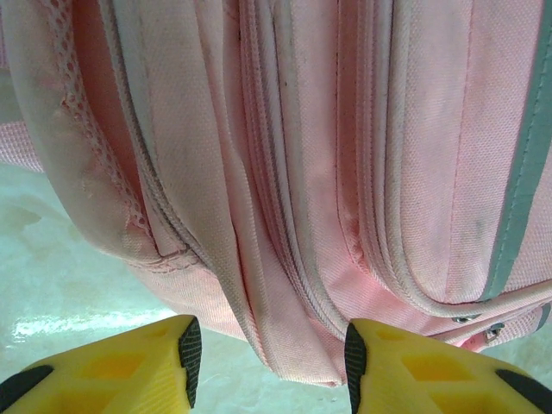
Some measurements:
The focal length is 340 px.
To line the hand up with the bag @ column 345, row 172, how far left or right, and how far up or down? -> 0.9 inches right and 1.4 inches up.
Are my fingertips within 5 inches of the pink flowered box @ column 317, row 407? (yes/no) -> Pink flowered box not visible.
